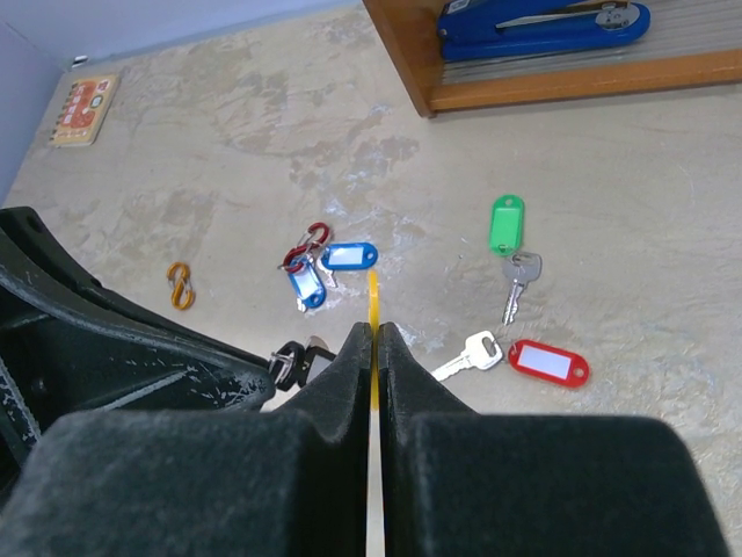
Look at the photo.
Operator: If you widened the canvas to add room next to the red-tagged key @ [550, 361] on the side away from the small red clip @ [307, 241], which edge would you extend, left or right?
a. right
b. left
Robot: a
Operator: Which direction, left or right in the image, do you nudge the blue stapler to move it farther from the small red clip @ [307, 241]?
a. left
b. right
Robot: b
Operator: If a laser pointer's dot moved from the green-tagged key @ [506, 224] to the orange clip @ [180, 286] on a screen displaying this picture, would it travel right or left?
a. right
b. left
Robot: b
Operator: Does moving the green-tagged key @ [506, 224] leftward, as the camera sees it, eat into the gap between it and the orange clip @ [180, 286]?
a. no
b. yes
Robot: b
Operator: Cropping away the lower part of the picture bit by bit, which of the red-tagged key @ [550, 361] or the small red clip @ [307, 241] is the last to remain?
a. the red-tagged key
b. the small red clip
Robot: b
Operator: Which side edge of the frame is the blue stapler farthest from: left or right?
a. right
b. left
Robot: b
